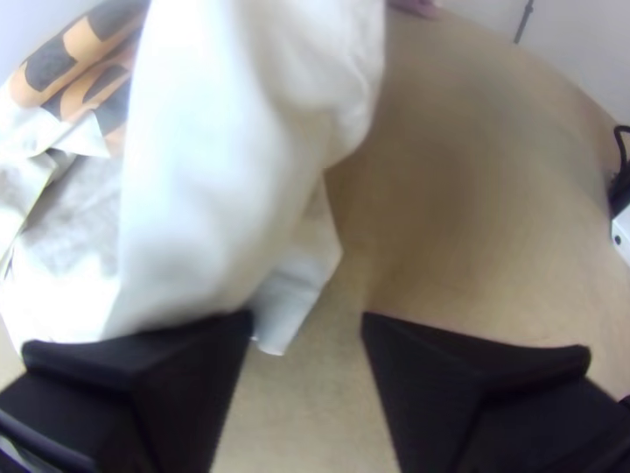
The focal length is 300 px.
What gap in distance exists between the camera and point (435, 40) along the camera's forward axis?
0.257 meters

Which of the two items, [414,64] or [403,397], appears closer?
[403,397]

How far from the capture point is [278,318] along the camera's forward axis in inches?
4.36

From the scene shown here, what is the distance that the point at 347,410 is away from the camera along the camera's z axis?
0.327ft

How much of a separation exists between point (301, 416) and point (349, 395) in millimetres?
20

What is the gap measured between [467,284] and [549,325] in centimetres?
5.6

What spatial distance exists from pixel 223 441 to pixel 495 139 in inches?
9.23

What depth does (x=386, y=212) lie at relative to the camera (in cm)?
14.3

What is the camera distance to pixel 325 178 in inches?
5.98

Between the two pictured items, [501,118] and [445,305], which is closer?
[445,305]

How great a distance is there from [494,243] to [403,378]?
3.95 inches

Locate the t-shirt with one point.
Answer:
[230,175]

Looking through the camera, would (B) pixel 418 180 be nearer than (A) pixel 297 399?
No

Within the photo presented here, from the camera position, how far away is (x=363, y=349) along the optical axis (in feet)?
0.361

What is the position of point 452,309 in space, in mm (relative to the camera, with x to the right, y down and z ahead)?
(60, 32, 120)

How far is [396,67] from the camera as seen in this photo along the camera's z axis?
0.707 ft

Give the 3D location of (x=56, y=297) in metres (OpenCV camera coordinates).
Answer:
(-0.132, 0.031, 0.110)

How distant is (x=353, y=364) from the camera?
10.9 cm
